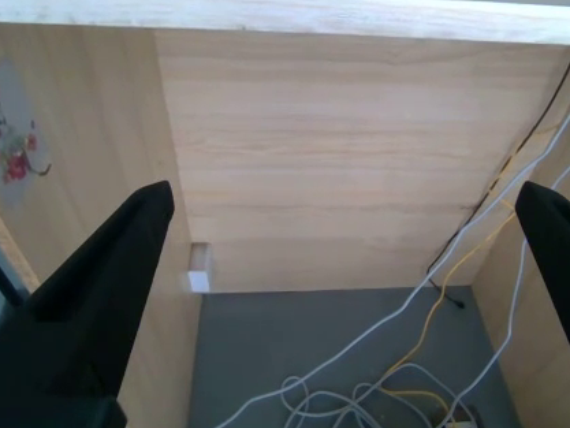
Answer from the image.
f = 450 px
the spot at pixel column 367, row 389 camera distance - 1.046 meters.
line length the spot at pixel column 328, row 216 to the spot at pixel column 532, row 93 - 0.464 meters.
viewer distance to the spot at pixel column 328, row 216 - 0.999 meters.
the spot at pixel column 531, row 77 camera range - 0.770 meters.
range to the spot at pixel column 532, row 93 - 0.792 meters.
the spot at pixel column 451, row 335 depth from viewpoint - 1.129 meters.
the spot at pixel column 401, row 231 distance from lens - 1.052 meters.
